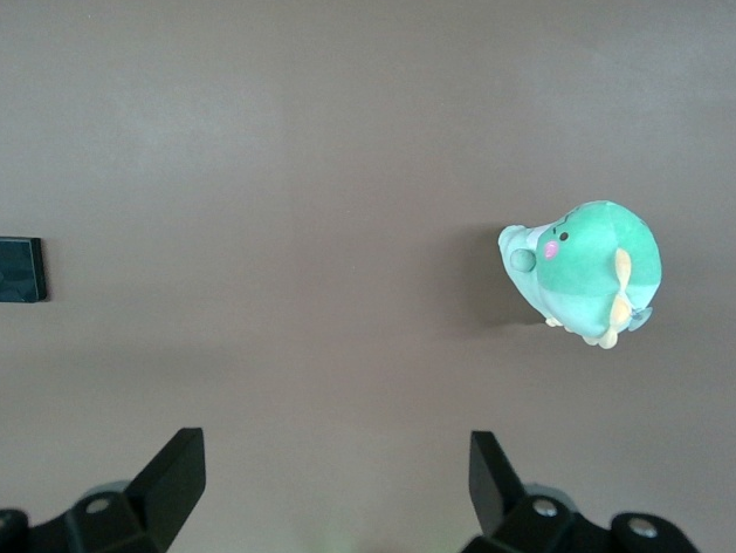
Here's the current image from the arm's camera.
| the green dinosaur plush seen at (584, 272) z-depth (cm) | 39 |
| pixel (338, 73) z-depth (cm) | 52 |
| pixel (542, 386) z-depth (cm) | 60 |
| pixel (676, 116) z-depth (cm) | 52 |
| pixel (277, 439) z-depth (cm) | 63 |
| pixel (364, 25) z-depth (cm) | 51 |
